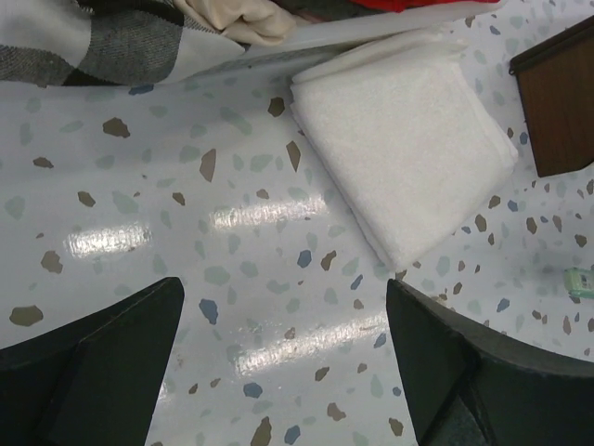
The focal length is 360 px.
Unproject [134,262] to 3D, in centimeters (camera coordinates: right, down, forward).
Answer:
(-12.7, 2.8, 27.2)

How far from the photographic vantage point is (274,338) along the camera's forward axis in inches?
11.78

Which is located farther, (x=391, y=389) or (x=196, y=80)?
(x=391, y=389)

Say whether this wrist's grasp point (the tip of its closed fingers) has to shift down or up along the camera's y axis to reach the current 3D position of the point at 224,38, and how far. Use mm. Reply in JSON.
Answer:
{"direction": "up", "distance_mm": 113}

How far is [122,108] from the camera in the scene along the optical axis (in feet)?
0.914

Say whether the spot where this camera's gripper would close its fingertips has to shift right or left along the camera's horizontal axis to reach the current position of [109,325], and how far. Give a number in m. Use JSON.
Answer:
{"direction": "left", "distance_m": 0.042}

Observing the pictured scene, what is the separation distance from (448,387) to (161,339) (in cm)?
9.2

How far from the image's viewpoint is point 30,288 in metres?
0.250

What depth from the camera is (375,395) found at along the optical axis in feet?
1.058

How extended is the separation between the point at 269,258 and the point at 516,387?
252 mm

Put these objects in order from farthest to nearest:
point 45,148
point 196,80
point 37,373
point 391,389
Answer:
1. point 391,389
2. point 196,80
3. point 45,148
4. point 37,373

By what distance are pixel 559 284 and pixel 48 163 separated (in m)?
0.507

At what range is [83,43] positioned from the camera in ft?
0.467

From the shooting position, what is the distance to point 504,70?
0.407m

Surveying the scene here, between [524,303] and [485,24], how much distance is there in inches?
12.31

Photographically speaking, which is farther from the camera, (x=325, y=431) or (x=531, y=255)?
(x=531, y=255)

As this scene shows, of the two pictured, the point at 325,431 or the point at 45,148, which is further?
the point at 325,431

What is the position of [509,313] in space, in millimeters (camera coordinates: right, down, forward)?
(217, 92, 378)

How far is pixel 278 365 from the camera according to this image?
0.979 feet

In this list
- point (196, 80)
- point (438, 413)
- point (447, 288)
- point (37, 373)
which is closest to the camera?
point (37, 373)

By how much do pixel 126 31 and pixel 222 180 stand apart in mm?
153

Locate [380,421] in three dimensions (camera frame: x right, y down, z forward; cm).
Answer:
(7.0, 17.5, 32.2)

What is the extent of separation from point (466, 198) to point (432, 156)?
51 mm

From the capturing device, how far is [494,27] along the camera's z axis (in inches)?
16.05

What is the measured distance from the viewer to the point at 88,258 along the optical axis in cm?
26.2

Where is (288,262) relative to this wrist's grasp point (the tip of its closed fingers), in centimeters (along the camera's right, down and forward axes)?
(-0.4, 0.7, 16.1)

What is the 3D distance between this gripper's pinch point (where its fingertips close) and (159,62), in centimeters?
11.4
